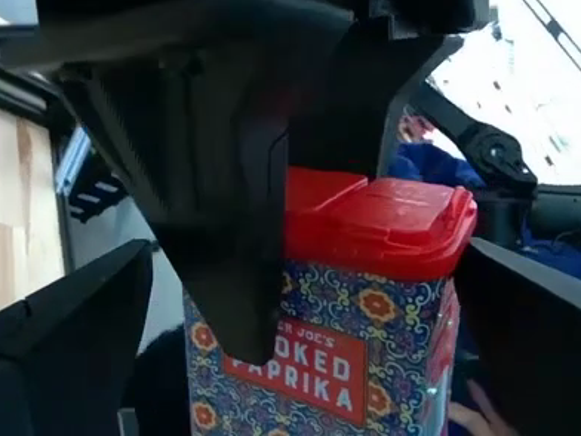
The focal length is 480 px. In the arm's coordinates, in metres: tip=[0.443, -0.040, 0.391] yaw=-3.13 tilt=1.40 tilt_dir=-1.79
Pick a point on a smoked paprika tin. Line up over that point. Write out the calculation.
Smoked paprika tin: pixel (350, 310)
Going straight down, the gripper lands at: (302, 257)
Error right in the image ≈ 0.007 m
Error up in the image ≈ -0.014 m
Image right, in the arm's axes = (cos(yaw), sin(yaw)) = (cos(-3.13), sin(-3.13)) = (-1.000, -0.012)
Image up, in the arm's axes = (-sin(yaw), cos(yaw)) = (0.012, -1.000)
Move = error right · image right + error up · image up = 0.007 · (-1.000, -0.012) + (-0.014) · (0.012, -1.000) = (-0.007, 0.014) m
Target = tip + move = (0.443, -0.040) + (-0.007, 0.014) = (0.436, -0.026) m
Distance to move = √((-0.007)² + 0.014²) = 0.016 m
Lined up already (within 0.02 m)? 0.016 < 0.02, so yes
